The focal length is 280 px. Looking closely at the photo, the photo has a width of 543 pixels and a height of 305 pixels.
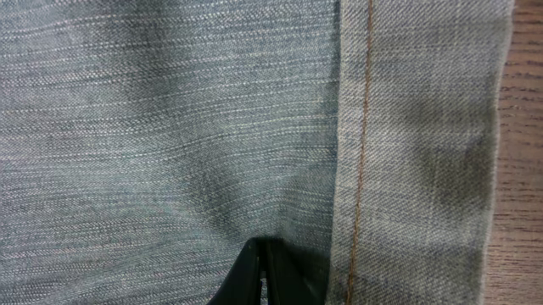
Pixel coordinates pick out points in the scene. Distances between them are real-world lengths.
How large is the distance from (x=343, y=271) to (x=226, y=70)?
7.6 centimetres

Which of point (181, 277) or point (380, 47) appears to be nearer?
point (380, 47)

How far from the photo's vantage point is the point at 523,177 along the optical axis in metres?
0.093

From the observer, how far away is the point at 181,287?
0.101 m

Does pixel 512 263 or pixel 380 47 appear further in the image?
pixel 512 263

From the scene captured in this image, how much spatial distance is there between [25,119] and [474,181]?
0.467 ft

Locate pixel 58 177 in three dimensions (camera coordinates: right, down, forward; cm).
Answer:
(-7.0, 0.9, 9.1)

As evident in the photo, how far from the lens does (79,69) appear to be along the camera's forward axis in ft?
0.266

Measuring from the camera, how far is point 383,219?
0.292ft

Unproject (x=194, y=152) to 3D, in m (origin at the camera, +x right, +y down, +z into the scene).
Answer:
(-0.024, 0.000, 0.089)

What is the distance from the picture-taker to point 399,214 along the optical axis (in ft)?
0.290

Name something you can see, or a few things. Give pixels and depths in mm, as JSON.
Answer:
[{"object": "stitched hem", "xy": [365, 127], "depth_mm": 84}]

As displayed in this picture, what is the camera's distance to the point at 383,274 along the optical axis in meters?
0.092

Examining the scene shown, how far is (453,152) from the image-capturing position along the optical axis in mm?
85

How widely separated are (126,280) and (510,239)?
5.60 inches

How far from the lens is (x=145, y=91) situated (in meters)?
0.083

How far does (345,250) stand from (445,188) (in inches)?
1.48
